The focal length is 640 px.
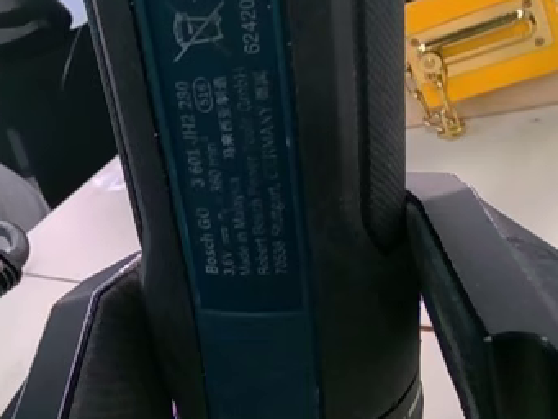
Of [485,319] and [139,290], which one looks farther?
[139,290]

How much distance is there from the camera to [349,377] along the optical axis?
7.7cm

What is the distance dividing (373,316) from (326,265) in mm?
11

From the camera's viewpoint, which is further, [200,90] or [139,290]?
[139,290]

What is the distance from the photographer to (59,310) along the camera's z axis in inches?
2.98

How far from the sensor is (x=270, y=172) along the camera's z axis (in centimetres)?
6.3

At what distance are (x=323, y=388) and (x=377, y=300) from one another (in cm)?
1.2

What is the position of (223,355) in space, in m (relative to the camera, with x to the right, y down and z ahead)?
(-0.007, 0.017, 0.074)

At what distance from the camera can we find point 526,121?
0.417 metres

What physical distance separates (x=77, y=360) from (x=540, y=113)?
0.407 meters

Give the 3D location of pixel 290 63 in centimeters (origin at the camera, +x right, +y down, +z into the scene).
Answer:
(0.1, -1.4, 6.0)

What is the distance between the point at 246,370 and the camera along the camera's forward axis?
7.5 cm

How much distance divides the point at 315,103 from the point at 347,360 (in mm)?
31

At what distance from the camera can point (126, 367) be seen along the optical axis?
0.074 meters

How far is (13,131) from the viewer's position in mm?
984

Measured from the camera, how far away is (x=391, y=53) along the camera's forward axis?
2.62 inches

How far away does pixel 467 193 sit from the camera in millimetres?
75

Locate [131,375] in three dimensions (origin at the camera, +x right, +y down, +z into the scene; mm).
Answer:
(-18, 20, 75)
